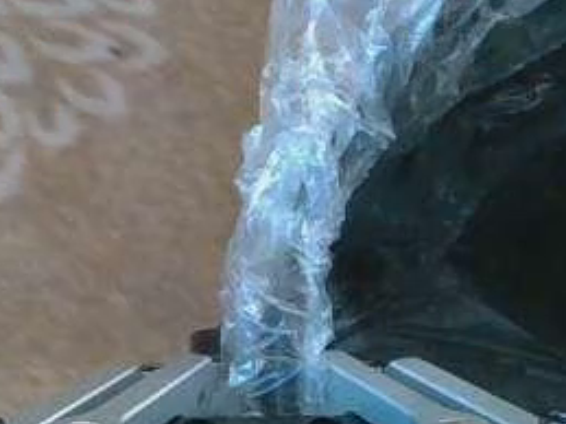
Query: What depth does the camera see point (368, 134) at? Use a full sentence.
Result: Point (368, 134) appears at a camera distance of 16.6 centimeters.
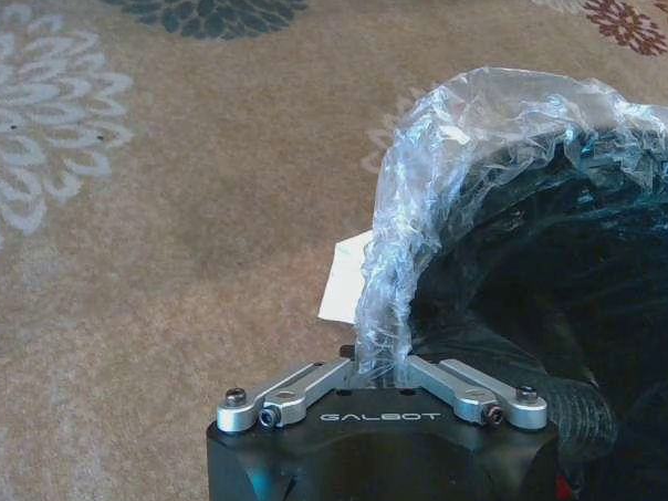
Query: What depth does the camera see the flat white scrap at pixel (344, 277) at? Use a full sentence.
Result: The flat white scrap at pixel (344, 277) appears at a camera distance of 50.7 centimeters.
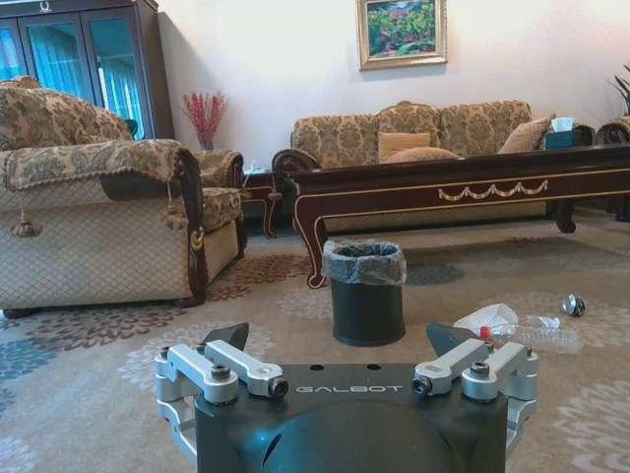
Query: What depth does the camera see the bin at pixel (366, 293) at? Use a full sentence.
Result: The bin at pixel (366, 293) appears at a camera distance of 109.7 centimeters.
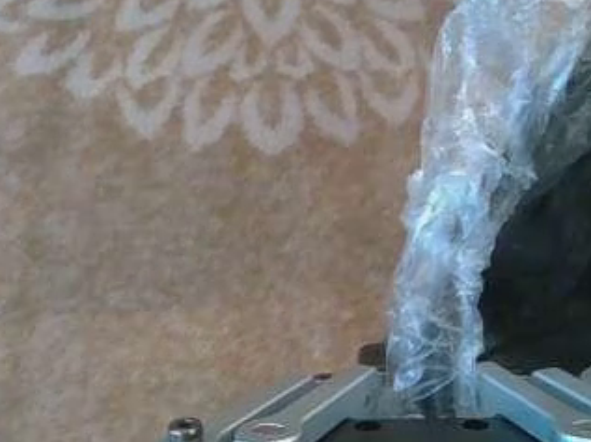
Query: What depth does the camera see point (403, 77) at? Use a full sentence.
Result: Point (403, 77) appears at a camera distance of 50.7 centimeters.
